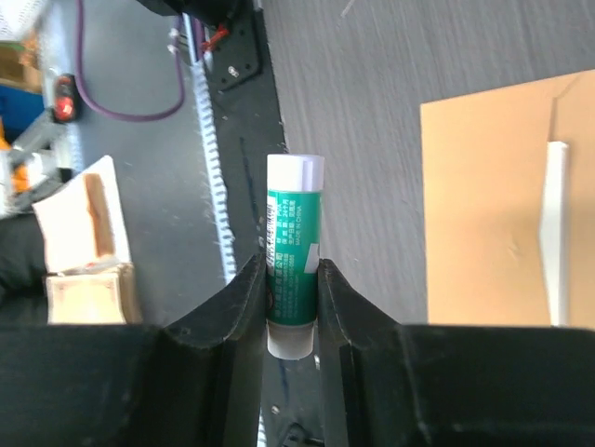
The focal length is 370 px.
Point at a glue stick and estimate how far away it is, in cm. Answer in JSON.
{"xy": [294, 176], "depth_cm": 11.9}
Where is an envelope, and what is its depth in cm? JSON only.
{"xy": [484, 140], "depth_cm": 27.8}
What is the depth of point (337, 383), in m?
0.07
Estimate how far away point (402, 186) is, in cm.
32.0
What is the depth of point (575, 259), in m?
0.25
